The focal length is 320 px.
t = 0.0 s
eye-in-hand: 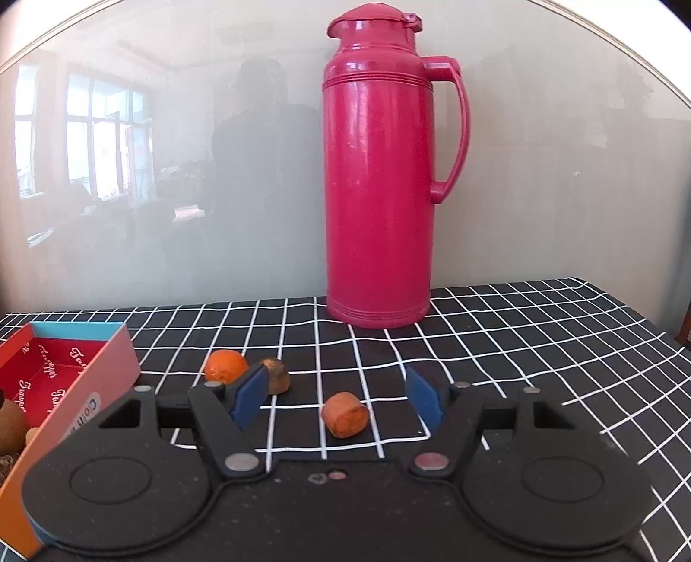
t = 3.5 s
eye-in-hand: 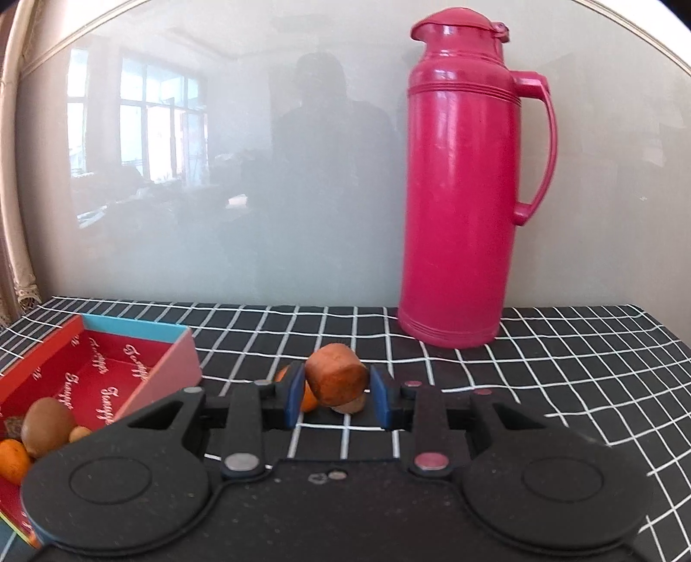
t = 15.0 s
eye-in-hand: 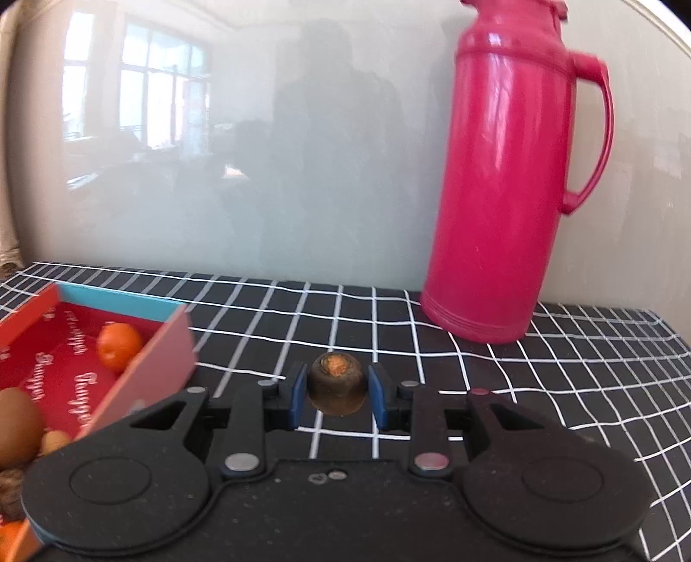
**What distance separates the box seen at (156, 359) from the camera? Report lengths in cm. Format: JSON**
{"answer_cm": 17.7}

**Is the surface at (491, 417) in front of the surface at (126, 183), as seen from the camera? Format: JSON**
{"answer": true}

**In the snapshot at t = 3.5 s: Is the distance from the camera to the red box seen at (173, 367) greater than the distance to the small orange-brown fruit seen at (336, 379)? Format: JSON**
{"answer": true}

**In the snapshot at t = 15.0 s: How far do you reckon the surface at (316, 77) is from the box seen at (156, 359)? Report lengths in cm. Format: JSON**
{"answer_cm": 33.8}

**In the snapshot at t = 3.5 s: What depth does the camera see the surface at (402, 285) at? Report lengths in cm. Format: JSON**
{"answer_cm": 38.7}

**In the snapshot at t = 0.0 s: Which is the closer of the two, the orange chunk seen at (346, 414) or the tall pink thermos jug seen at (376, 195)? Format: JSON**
{"answer": "orange chunk"}

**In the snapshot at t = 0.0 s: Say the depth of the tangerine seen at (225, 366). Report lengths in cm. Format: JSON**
{"answer_cm": 24.5}

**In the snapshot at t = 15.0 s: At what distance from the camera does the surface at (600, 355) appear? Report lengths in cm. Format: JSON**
{"answer_cm": 27.8}

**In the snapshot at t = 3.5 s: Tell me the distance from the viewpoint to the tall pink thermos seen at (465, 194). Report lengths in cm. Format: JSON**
{"answer_cm": 29.0}

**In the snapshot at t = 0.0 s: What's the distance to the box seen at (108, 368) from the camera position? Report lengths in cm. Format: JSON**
{"answer_cm": 21.9}

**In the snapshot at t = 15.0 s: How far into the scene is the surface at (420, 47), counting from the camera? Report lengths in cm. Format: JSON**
{"answer_cm": 28.6}

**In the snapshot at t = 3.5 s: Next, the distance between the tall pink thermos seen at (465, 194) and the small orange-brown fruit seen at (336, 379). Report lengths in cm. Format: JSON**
{"answer_cm": 24.7}

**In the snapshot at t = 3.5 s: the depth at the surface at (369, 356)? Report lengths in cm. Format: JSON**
{"answer_cm": 33.5}

